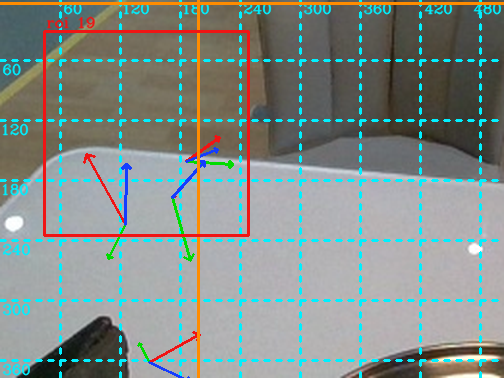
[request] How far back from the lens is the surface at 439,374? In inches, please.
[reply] 15 inches
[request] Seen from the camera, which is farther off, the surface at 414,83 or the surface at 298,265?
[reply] the surface at 414,83
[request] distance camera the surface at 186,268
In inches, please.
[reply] 28 inches
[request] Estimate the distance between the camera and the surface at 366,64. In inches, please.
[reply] 58 inches
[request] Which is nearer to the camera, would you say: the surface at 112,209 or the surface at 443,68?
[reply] the surface at 112,209
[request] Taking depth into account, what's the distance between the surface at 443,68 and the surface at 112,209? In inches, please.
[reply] 32 inches
